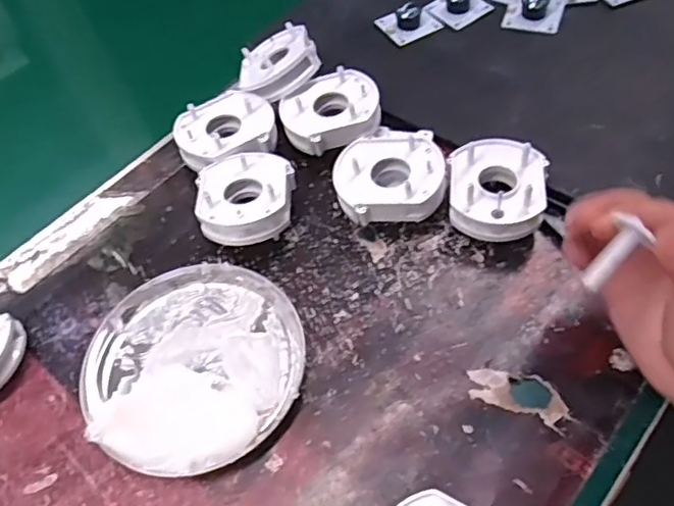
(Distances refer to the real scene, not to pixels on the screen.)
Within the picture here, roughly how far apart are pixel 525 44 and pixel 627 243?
294 mm

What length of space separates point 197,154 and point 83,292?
0.392 ft

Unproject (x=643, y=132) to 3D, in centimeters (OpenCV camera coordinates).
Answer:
(21.7, -8.5, 42.8)

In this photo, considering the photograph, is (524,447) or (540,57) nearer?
(524,447)

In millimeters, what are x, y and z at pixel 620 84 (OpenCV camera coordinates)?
(213, -127, 454)

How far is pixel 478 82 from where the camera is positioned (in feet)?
1.553

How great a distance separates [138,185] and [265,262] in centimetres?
12.9

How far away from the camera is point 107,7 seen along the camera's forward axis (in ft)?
2.800

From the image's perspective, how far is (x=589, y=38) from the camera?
48.5cm

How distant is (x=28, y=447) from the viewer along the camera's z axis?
13.54 inches

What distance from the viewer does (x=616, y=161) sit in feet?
1.324

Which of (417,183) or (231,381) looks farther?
(417,183)

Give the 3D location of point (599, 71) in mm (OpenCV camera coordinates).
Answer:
(200, -138, 461)

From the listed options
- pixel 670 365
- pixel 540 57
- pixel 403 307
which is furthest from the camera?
pixel 540 57

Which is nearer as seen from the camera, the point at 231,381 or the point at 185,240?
the point at 231,381

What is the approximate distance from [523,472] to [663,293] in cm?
11.3

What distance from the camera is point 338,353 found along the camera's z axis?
35.8 centimetres

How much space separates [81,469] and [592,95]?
42.4 centimetres

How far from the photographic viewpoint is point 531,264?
37.9cm

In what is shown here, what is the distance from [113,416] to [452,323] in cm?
19.8

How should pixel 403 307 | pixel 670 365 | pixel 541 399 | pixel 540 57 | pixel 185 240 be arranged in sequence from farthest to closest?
pixel 540 57 → pixel 185 240 → pixel 403 307 → pixel 541 399 → pixel 670 365

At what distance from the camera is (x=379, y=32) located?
518mm

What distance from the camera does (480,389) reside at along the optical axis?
0.335m
